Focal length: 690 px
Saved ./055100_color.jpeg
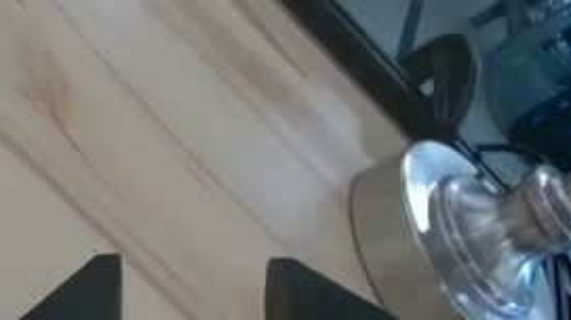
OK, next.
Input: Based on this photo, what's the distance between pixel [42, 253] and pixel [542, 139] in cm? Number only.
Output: 320.8
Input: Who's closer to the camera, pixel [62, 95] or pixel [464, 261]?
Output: pixel [62, 95]
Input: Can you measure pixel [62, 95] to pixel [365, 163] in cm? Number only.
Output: 20.2
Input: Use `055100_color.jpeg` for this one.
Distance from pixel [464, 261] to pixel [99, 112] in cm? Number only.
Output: 19.2
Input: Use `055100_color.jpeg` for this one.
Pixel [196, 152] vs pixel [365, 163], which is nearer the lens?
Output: pixel [196, 152]
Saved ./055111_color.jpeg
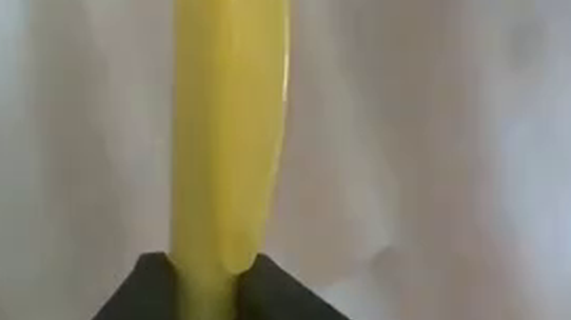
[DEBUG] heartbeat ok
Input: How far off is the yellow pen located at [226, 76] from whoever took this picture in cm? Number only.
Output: 9.5
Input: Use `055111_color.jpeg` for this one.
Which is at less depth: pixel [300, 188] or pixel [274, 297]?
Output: pixel [274, 297]
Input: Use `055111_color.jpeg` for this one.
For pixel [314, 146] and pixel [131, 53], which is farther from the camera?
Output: pixel [314, 146]
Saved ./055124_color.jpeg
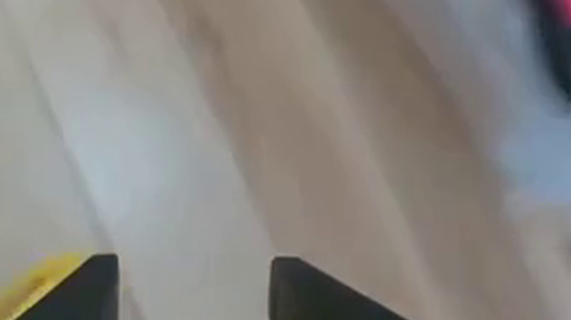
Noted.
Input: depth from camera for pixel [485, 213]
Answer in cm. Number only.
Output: 23.7
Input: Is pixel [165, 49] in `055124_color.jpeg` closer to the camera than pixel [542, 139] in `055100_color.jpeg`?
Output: Yep
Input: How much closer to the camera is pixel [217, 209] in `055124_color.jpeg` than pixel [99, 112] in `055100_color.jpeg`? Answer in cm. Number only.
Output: 8.0
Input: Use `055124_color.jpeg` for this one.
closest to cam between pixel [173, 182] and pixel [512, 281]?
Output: pixel [173, 182]
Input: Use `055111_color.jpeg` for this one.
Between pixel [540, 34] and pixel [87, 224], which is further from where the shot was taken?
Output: pixel [540, 34]
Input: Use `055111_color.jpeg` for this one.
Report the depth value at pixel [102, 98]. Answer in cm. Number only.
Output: 11.9
